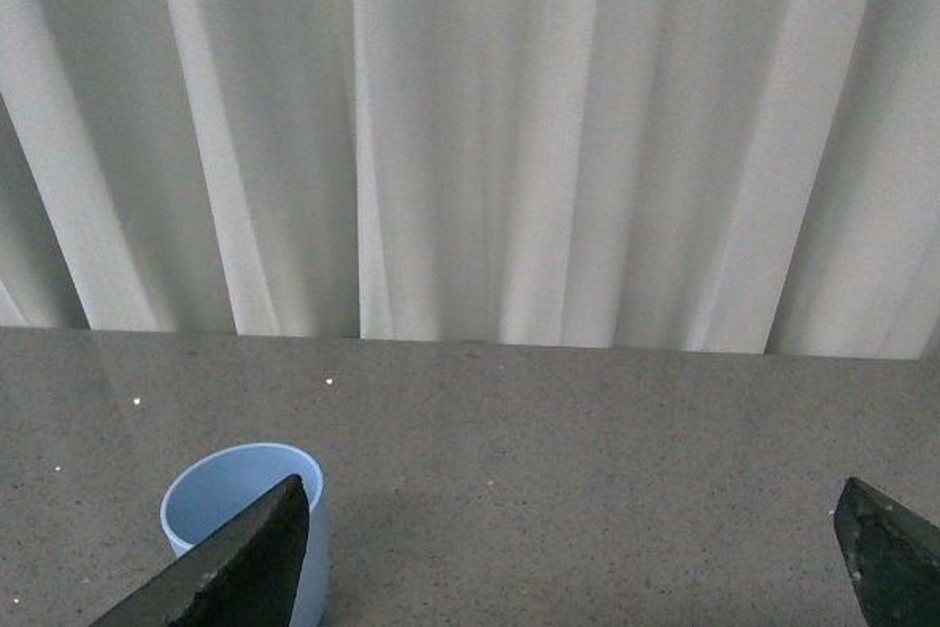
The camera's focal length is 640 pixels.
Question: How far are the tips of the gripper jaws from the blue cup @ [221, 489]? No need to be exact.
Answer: 0.31 m

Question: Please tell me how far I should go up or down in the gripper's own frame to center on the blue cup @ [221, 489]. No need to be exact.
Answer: 0.17 m down

